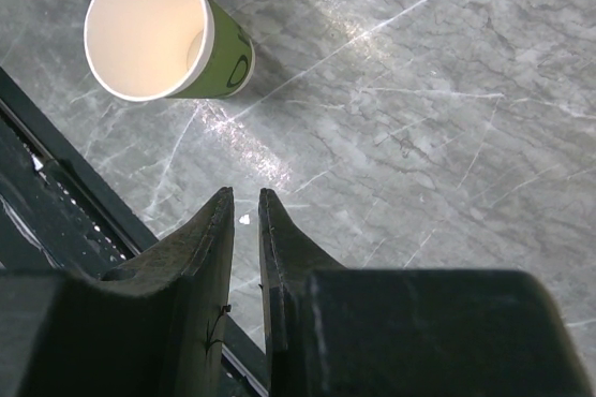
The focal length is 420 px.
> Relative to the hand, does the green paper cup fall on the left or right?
left
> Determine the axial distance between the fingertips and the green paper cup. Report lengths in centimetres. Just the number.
17.4
